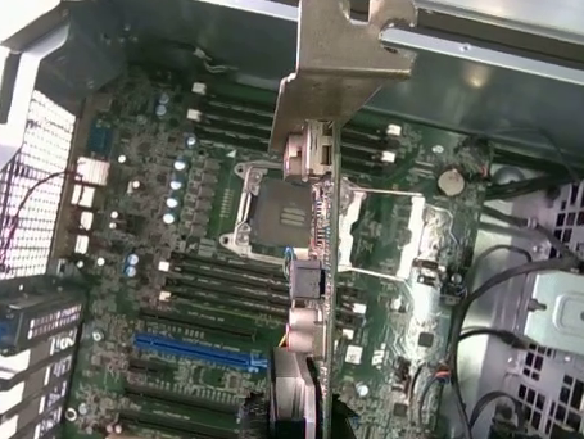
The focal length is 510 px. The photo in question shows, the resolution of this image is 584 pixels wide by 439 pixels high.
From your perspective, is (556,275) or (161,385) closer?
(556,275)

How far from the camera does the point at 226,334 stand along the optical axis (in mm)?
375

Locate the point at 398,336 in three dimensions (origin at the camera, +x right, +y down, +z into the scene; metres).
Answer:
(0.082, 0.091, 0.390)

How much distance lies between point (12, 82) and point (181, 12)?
3.70 inches

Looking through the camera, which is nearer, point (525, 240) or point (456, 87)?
point (456, 87)

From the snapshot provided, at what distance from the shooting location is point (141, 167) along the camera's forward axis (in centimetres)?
38.7

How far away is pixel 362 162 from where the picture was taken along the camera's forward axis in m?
0.392

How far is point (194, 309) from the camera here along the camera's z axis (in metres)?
0.382

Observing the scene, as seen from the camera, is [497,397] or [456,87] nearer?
[456,87]

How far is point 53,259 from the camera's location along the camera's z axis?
0.347m

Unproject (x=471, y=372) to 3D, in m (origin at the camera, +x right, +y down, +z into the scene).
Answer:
(0.145, 0.124, 0.406)

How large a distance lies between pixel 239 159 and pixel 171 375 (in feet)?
0.572

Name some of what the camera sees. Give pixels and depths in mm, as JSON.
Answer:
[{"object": "silvery bracket", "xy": [338, 50], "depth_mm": 106}]

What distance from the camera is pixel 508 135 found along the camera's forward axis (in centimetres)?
38.5

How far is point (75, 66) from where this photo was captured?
294mm

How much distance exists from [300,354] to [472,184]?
0.969 feet

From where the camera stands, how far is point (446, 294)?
0.394 m

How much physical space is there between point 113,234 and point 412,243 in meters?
0.220
